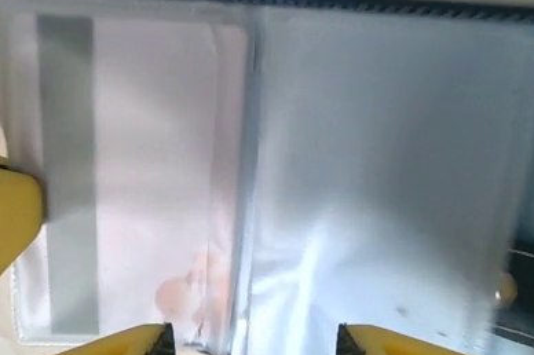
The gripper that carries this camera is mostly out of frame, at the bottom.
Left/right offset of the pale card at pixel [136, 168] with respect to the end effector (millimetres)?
Left: 30 mm.
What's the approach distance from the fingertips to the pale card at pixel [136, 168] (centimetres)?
5.2 cm.
